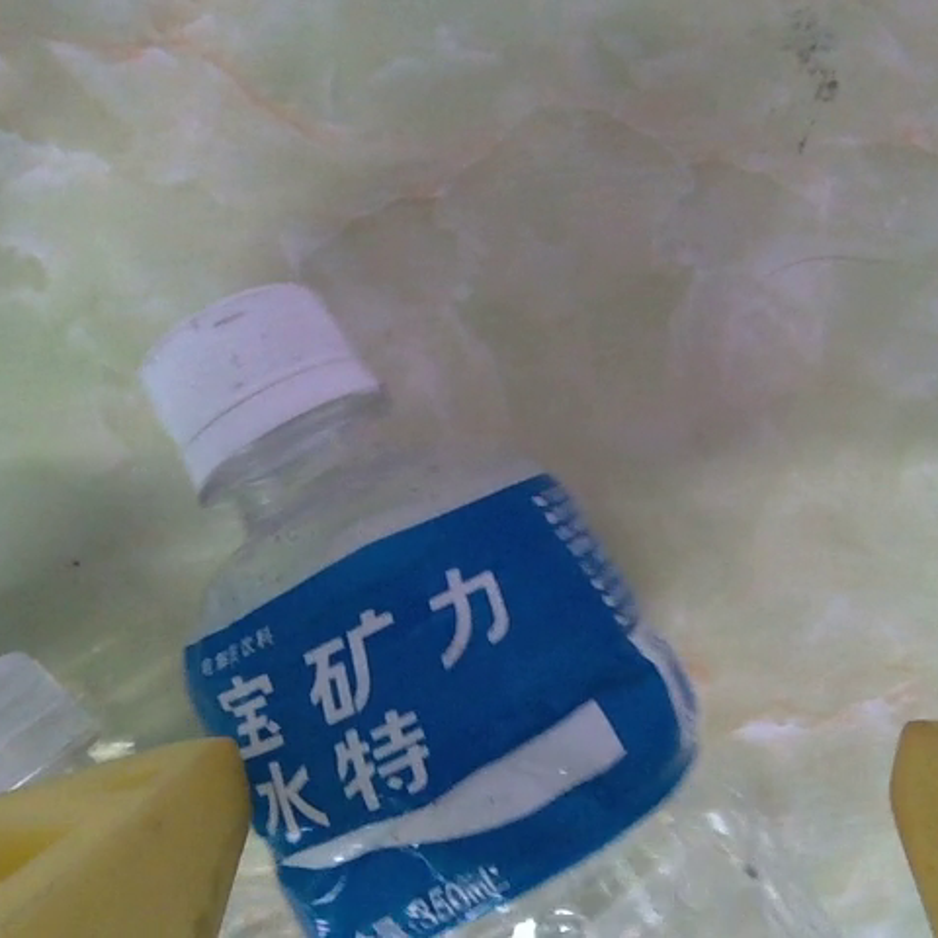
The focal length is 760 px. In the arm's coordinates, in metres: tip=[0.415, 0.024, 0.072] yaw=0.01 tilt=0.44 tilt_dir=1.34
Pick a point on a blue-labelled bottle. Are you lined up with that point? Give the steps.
Blue-labelled bottle: pixel (456, 708)
Spot straight below the gripper: (568, 768)
Error right in the image ≈ -0.013 m
Error up in the image ≈ 0.009 m
Image right, in the arm's axes = (cos(yaw), sin(yaw)) = (cos(0.01), sin(0.01)) = (1.000, 0.010)
Image up, in the arm's axes = (-sin(yaw), cos(yaw)) = (-0.010, 1.000)
Move = error right × image right + error up × image up = -0.013 × (1.000, 0.010) + 0.009 × (-0.010, 1.000) = (-0.013, 0.009) m
Target = tip + move = (0.415, 0.024) + (-0.013, 0.009) = (0.402, 0.033) m
Distance to move = √((-0.013)² + 0.009²) = 0.016 m
Lined up (within 0.02 m)? 0.016 < 0.02, so yes
